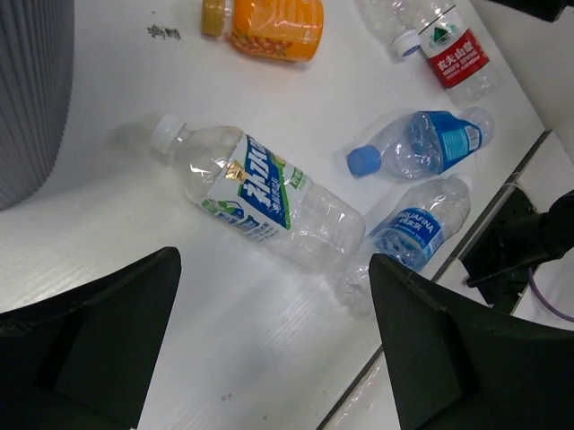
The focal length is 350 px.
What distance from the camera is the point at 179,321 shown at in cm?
28.5

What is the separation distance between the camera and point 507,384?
0.058 m

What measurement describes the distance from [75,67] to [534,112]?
2.389ft

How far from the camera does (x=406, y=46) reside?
0.448m

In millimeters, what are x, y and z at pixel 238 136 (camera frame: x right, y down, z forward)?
(-39, -65, 280)

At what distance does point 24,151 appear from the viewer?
0.656 ft

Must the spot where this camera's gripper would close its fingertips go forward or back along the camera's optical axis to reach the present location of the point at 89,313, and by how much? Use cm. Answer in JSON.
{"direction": "back", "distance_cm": 6.7}

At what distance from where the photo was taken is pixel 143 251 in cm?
28.3

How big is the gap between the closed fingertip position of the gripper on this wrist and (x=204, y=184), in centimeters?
14.1

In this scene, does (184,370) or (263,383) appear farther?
(263,383)

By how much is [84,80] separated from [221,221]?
0.537ft

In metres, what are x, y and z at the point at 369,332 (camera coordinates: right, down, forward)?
(0.086, 0.120, 0.367)

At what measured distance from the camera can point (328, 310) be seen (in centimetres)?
35.0

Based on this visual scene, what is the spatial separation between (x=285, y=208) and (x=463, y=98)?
0.380 m

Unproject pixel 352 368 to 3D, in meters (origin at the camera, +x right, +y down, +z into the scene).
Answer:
(0.065, 0.149, 0.348)

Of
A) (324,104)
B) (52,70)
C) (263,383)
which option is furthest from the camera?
(324,104)

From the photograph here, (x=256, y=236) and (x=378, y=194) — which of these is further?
(x=378, y=194)

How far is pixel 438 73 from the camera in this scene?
0.509 meters

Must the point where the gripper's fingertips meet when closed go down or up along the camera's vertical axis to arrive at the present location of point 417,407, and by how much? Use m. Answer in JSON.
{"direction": "down", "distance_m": 0.035}

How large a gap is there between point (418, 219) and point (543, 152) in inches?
16.61

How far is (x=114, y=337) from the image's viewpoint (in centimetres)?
9.5

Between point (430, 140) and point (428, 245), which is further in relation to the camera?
point (430, 140)

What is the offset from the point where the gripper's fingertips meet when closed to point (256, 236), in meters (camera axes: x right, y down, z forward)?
(-0.021, -0.001, 0.155)

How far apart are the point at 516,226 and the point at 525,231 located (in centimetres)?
1.8

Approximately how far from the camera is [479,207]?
50.2cm

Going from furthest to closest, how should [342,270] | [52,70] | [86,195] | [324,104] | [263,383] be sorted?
[324,104] → [342,270] → [263,383] → [86,195] → [52,70]

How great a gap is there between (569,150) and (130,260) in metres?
0.762
